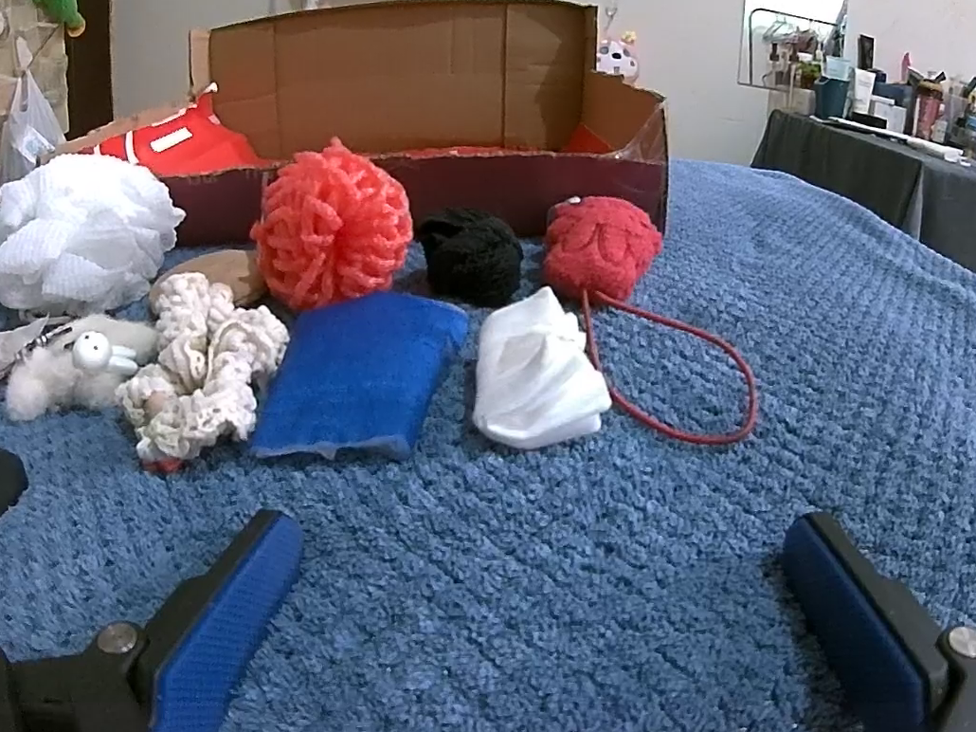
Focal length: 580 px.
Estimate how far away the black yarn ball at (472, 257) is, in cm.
21.3
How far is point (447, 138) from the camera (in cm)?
49.0
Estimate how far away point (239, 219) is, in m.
0.254
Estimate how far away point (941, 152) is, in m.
0.879
